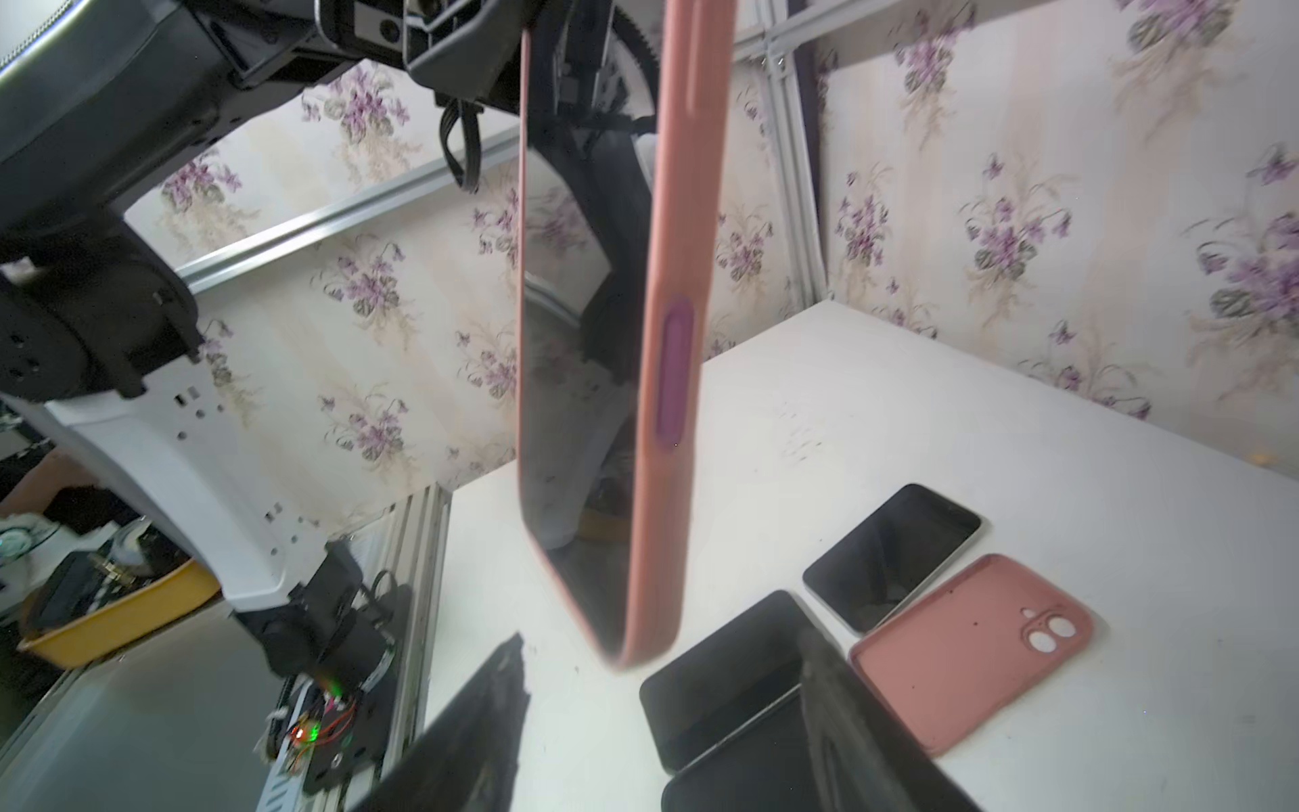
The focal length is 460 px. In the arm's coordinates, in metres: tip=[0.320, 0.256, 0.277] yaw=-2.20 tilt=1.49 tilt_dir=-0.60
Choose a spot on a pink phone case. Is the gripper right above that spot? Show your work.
Pink phone case: at (949, 661)
Going straight down, the gripper lands at: (656, 663)
Gap right in the picture ≈ 0.128 m
Gap up in the picture ≈ 0.132 m
Picture right, in the arm's axes = (cos(yaw), sin(yaw)) = (cos(-2.20), sin(-2.20)) = (-0.589, -0.808)
Picture up, in the arm's axes = (-sin(yaw), cos(yaw)) = (0.808, -0.589)
Move = gap right × picture right + gap up × picture up = 0.128 × (-0.589, -0.808) + 0.132 × (0.808, -0.589) = (0.031, -0.181) m
New position = tip + move = (0.320, 0.256) + (0.031, -0.181) = (0.351, 0.075) m
Length of the move = √(0.031² + (-0.181)²) = 0.184 m
Lined up (within 0.02 m)? 0.184 ≥ 0.02, so no
